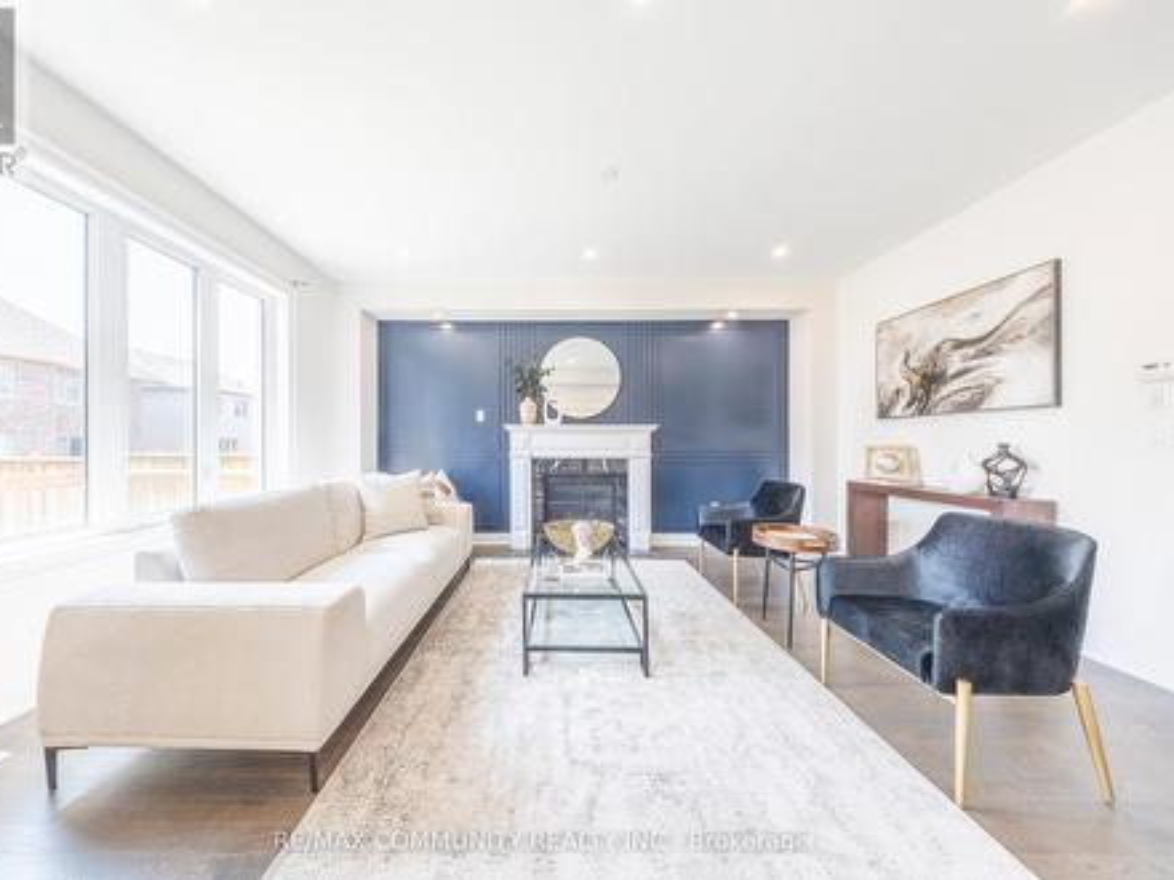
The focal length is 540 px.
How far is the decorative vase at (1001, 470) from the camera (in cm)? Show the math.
Edge pixels: (1004, 442), (1004, 498)
Real span ≈ 33.2 cm
Span in pixels = 498 − 442 = 56 px
Distance = focal length × real span ÷ span in pixels = 540 × 33.2 ÷ 56 = 320.1 cm
